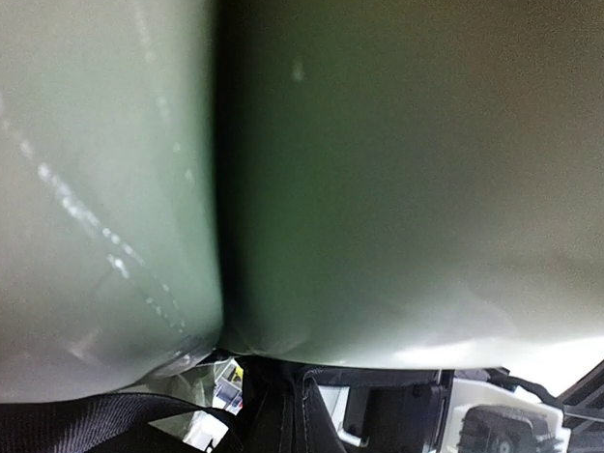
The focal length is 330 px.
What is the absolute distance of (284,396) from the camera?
0.259 ft

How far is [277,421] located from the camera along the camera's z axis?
0.221 feet

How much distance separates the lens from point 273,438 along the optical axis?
0.06 metres

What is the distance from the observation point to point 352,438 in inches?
7.44
